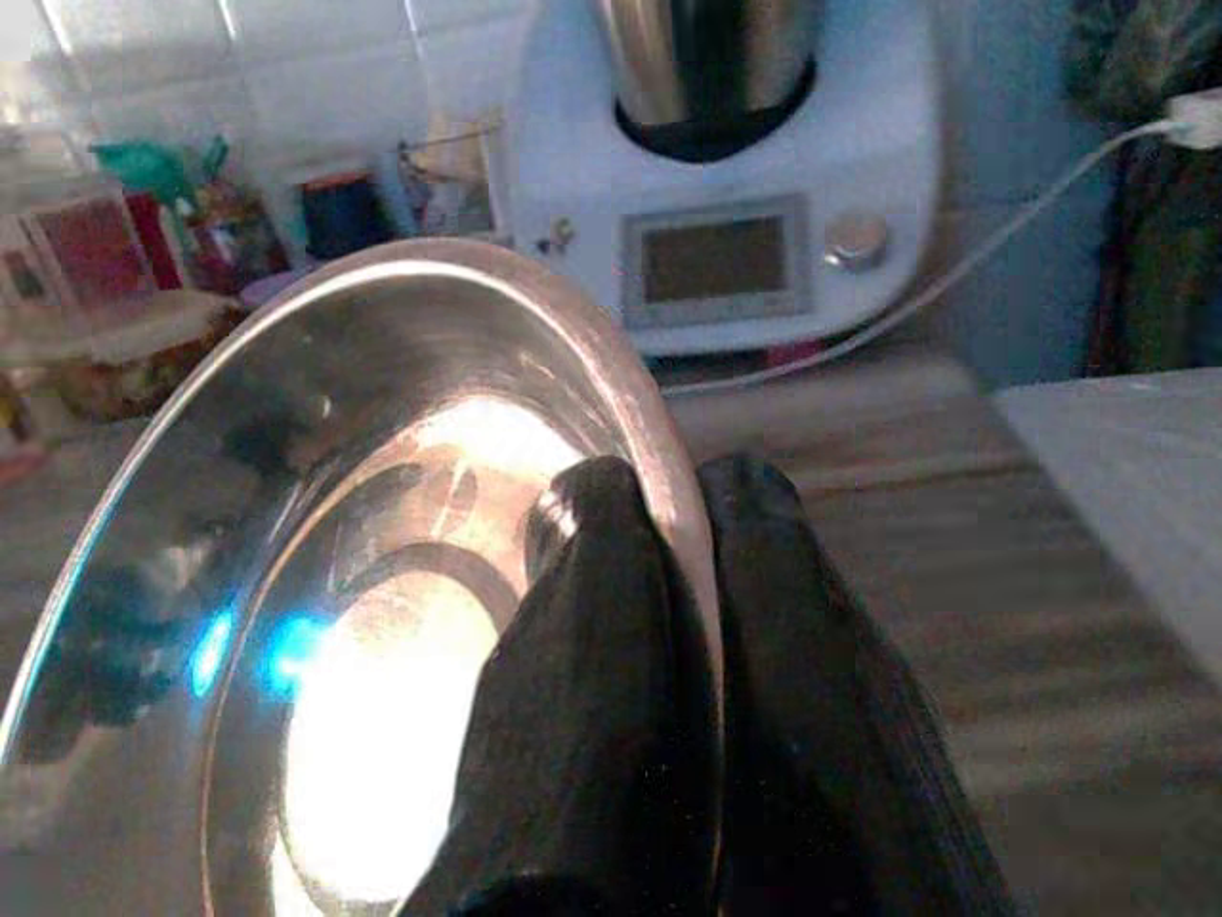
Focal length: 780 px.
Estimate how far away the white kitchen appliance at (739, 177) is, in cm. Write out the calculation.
True size: about 27.1 cm
Edges: (510, 177), (940, 177)
Apparent size = 940 - 510 = 430 px
Distance from the camera = focal length * true size / apparent size = 780 * 27.1 / 430 = 49.2 cm
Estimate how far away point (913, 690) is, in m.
0.063
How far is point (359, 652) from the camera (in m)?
0.158
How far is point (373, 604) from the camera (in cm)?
16.0
